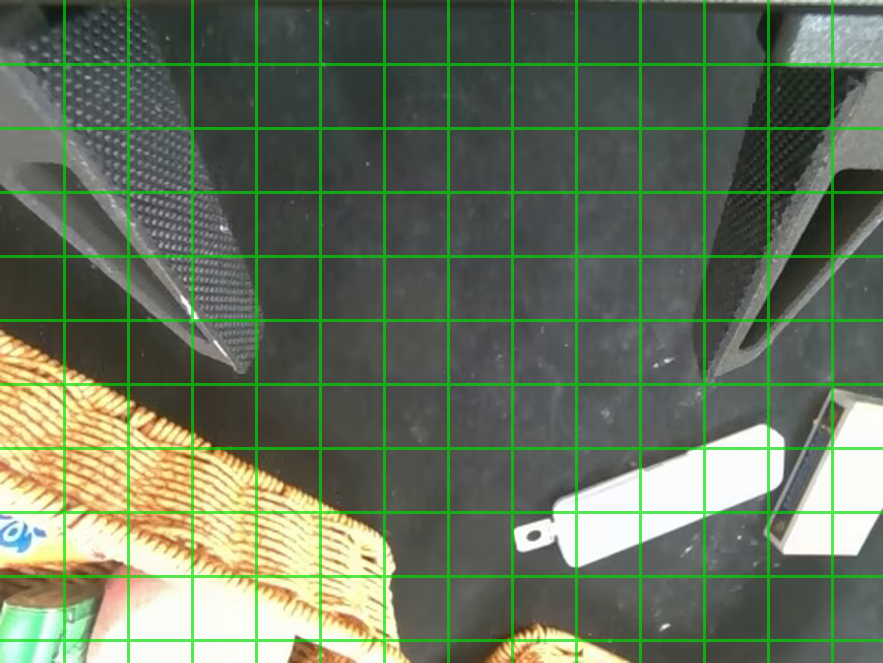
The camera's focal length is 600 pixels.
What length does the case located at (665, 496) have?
Roughly 6 inches
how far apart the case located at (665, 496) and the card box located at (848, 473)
Roughly 4 inches
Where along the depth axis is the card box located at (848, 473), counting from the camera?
Roughly 13 inches
